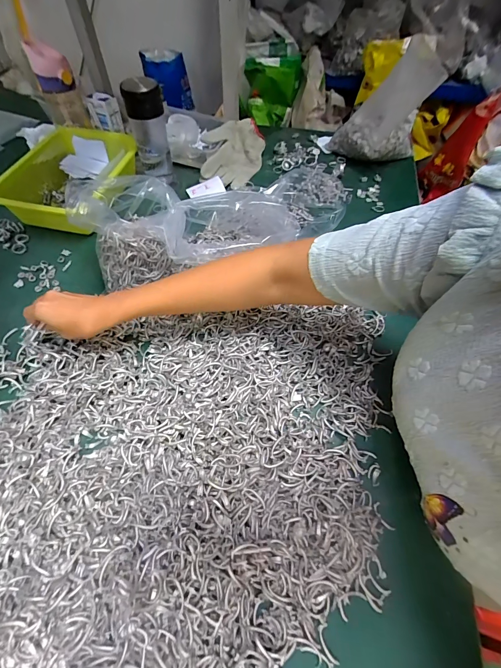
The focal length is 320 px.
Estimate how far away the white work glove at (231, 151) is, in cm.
72.6
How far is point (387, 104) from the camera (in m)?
0.625
